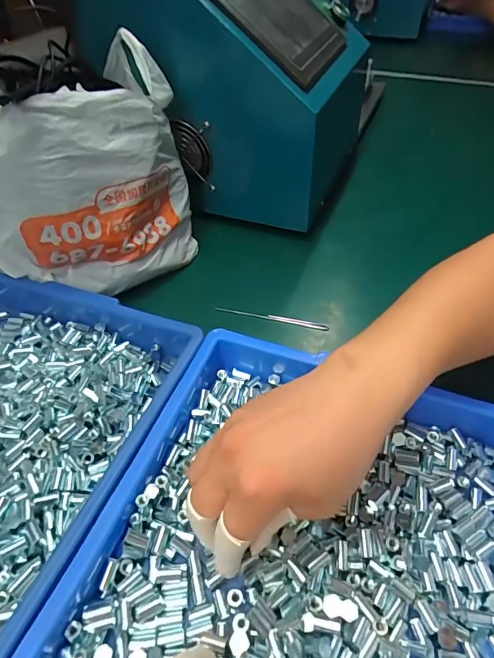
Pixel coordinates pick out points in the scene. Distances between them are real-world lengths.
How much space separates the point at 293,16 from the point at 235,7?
0.422ft

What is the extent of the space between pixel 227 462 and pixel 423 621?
0.519 feet

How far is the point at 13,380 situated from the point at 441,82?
43.57 inches

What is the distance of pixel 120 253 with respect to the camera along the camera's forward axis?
446 millimetres

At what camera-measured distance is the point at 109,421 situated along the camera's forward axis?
0.363 metres

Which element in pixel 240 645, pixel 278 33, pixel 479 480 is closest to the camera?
pixel 240 645

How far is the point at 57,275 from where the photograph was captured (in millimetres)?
450

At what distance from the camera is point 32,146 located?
347mm

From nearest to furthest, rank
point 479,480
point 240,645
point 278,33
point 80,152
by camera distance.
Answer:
point 240,645, point 479,480, point 80,152, point 278,33

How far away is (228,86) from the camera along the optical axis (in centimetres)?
50.1

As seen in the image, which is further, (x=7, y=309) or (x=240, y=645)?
(x=7, y=309)

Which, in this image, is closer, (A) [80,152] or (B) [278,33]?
(A) [80,152]

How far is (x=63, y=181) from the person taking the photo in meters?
0.374

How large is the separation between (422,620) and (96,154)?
0.429 meters

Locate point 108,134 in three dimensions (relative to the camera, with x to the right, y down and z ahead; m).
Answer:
(-0.128, -0.181, 0.388)

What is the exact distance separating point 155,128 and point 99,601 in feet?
1.314

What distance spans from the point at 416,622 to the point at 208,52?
54.4 cm

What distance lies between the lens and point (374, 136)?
0.902 metres

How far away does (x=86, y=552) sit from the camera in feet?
0.941

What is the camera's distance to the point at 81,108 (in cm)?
36.2

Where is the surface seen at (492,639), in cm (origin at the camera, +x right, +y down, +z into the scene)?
(14.7, 18.6, 25.8)

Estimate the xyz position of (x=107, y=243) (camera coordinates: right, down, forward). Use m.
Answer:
(-0.140, -0.086, 0.425)

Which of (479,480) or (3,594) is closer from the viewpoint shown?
(3,594)
